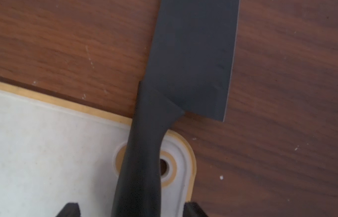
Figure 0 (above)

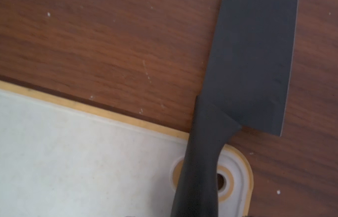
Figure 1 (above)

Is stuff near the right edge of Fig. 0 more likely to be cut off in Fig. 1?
yes
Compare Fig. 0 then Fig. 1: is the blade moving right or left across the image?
right
